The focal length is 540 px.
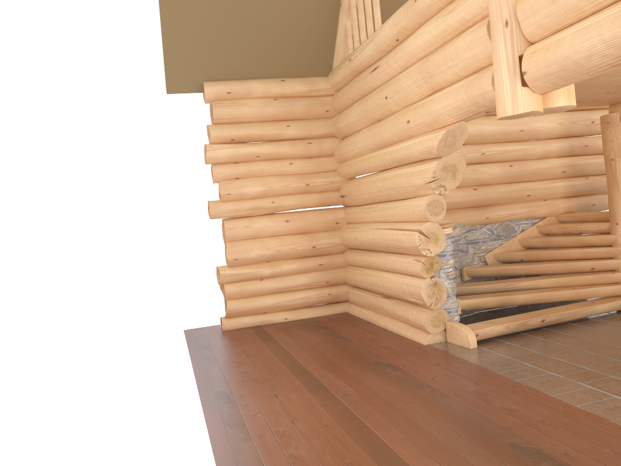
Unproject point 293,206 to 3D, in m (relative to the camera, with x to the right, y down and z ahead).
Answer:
(-0.31, -0.48, 9.87)

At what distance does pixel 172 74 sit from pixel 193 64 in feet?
1.27

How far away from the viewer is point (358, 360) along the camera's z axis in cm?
677

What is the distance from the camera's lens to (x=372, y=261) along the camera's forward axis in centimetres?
872

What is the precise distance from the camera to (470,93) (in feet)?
18.3

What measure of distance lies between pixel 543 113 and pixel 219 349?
5507mm

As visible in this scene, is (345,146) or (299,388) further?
(345,146)

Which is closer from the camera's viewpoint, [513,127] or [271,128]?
[513,127]

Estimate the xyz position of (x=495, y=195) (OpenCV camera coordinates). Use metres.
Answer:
(3.02, -0.61, 8.76)

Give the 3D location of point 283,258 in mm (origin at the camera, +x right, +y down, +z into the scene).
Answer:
(-493, 471, 9820)

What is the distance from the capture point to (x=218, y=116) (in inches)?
369

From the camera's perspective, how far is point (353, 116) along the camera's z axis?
8800mm

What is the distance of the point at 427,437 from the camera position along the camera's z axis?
433 cm

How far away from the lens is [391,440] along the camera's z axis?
4.33 m

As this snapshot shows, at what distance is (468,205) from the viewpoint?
28.6 feet

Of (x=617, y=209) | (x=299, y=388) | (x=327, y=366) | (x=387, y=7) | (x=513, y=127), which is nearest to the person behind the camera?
(x=299, y=388)

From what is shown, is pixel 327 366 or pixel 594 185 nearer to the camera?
pixel 327 366

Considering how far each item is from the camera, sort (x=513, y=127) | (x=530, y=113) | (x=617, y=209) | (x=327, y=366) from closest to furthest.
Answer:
(x=530, y=113) < (x=327, y=366) < (x=617, y=209) < (x=513, y=127)

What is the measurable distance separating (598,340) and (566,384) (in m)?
1.75

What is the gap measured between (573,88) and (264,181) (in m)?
5.67

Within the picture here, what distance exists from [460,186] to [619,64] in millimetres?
4732

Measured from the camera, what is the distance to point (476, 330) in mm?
6844

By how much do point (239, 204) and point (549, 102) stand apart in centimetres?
577
